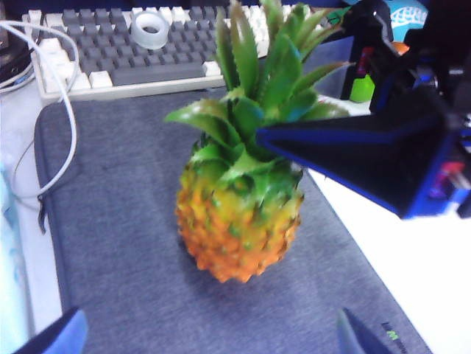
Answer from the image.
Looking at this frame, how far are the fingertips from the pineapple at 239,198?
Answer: About 12.2 centimeters
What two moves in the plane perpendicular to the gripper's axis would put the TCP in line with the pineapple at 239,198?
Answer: Right: 0.7 centimeters; down: 3.6 centimeters
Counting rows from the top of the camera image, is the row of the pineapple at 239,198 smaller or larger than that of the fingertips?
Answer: Smaller
